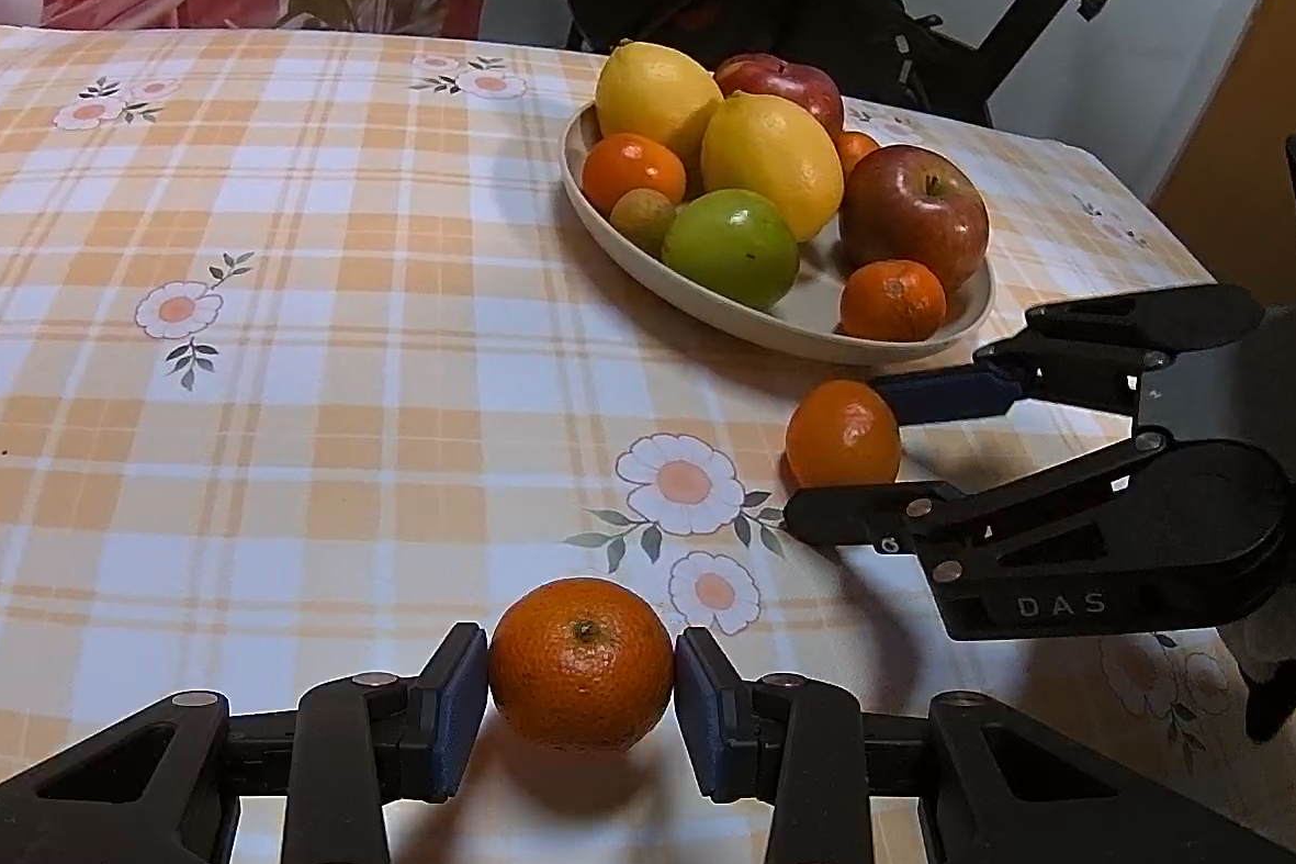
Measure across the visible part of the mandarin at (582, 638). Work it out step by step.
True span ≈ 3.3 cm
Edge pixels: (579, 750), (584, 577)
Span in pixels = sqrt((584 - 579)^2 + (750 - 577)^2) = 173 px
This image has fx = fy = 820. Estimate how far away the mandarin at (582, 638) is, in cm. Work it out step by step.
Depth = focal length * true span / span in pixels = 820 * 3.3 / 173 = 15.6 cm
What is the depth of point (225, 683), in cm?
17.7
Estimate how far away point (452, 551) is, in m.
0.215
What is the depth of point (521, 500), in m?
0.231
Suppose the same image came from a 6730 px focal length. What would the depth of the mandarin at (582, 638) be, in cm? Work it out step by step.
Depth = focal length * true span / span in pixels = 6730 * 3.3 / 173 = 128.4 cm
